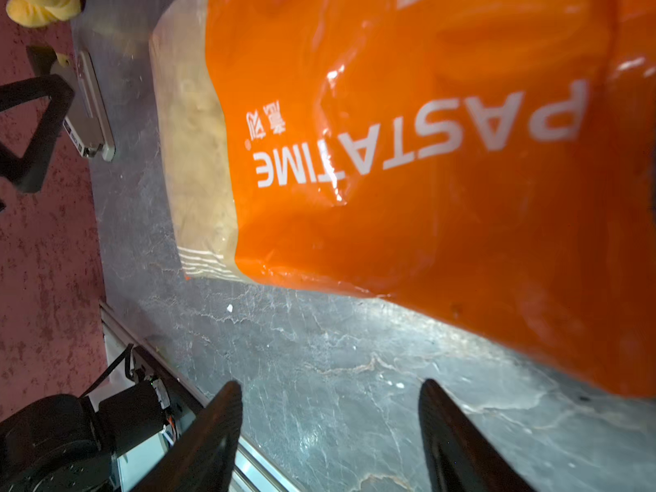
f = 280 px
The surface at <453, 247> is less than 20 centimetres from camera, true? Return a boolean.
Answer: True
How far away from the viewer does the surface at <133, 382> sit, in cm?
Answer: 40.9
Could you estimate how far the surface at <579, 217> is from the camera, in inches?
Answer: 3.0
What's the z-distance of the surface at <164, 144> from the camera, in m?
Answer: 0.194
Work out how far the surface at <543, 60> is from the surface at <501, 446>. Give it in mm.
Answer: 139
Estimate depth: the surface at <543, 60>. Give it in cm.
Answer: 7.3
